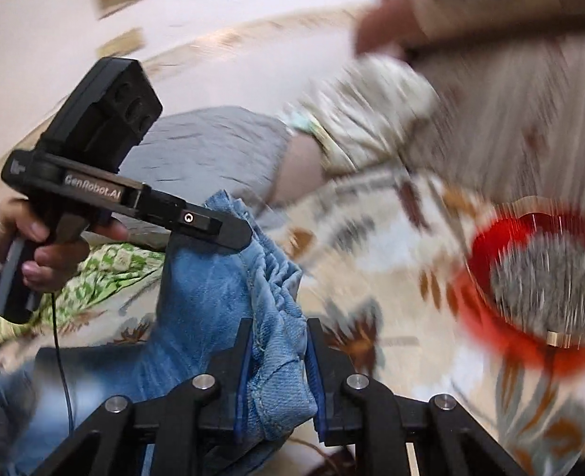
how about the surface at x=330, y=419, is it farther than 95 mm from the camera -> No.
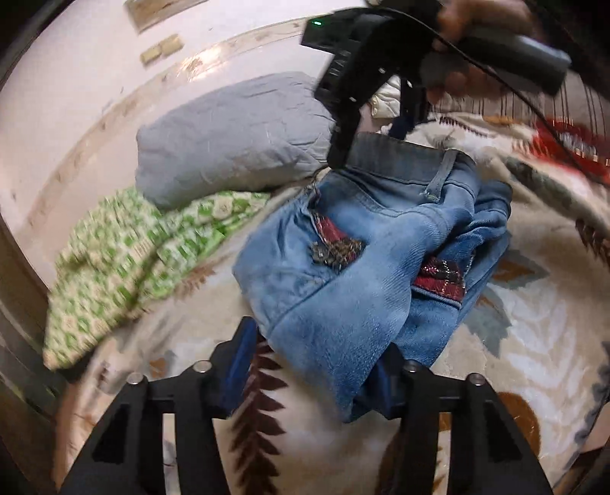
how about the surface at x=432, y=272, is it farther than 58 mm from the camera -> Yes.
